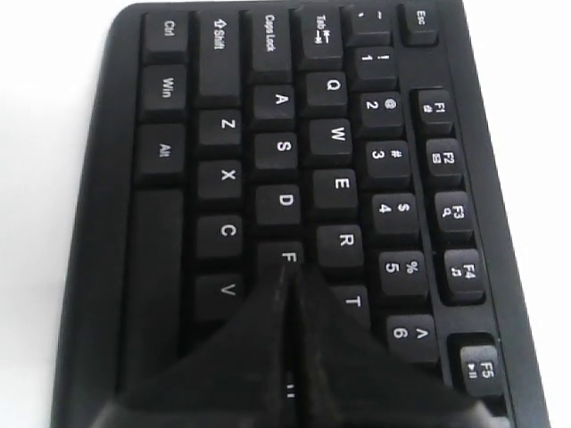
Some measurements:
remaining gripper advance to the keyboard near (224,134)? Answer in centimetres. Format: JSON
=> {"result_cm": 4.8}
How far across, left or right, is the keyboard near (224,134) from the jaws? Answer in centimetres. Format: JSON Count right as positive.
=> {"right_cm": -2.2}
